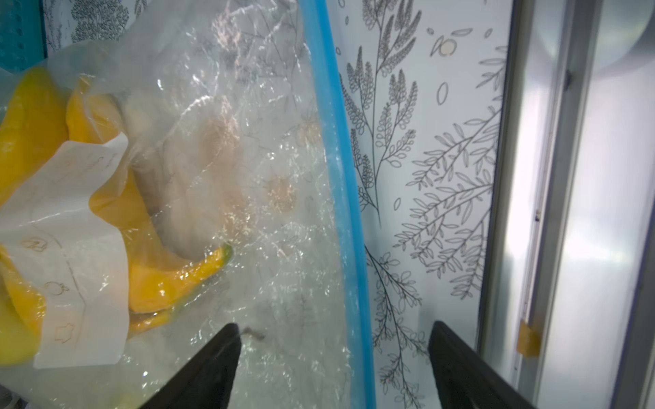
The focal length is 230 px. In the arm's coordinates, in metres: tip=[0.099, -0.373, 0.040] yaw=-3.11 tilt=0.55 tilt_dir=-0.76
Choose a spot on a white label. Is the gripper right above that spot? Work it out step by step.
White label: at (64, 247)
Going straight down, the gripper lands at: (353, 298)
Gap right in the image ≈ -0.145 m
Gap up in the image ≈ 0.026 m
Image right, in the arm's axes = (cos(yaw), sin(yaw)) = (cos(-3.11), sin(-3.11)) = (-1.000, -0.032)
Image up, in the arm's axes = (-sin(yaw), cos(yaw)) = (0.032, -1.000)
Move = gap right * image right + gap up * image up = -0.145 * (-1.000, -0.032) + 0.026 * (0.032, -1.000) = (0.146, -0.021) m
New position = tip + move = (0.099, -0.373) + (0.146, -0.021) = (0.245, -0.394) m
Length of the move = sqrt(0.146^2 + (-0.021)^2) = 0.148 m
Lined up (within 0.02 m)? 0.148 >= 0.02, so no
